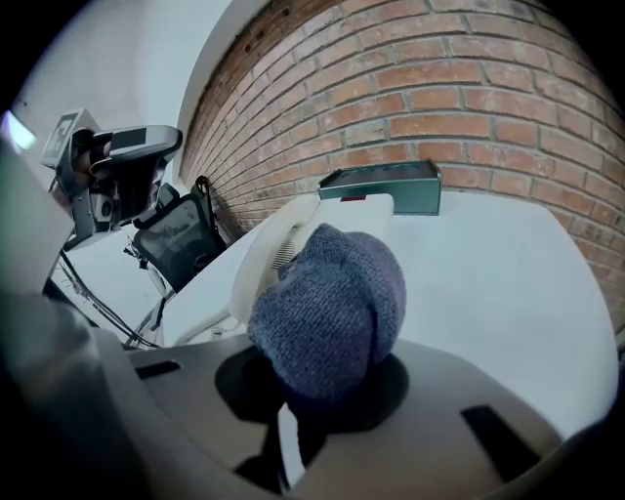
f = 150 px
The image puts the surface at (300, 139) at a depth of 42.0 centimeters.
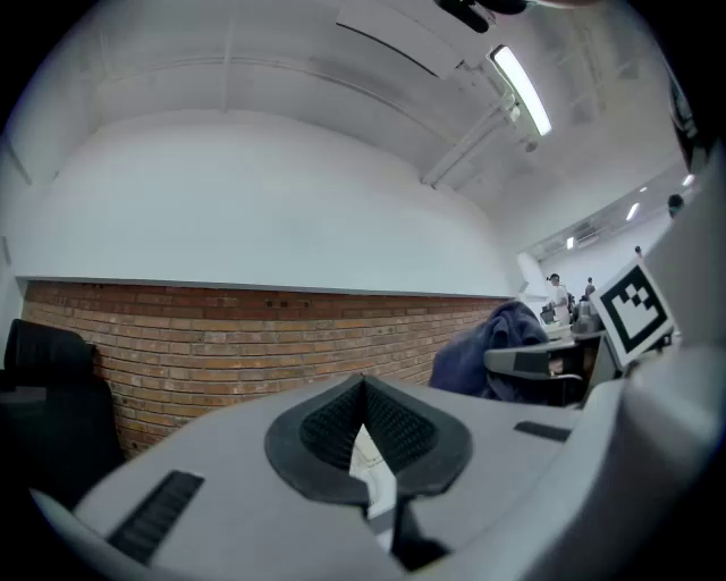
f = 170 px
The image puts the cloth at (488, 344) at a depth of 16.6 centimeters.
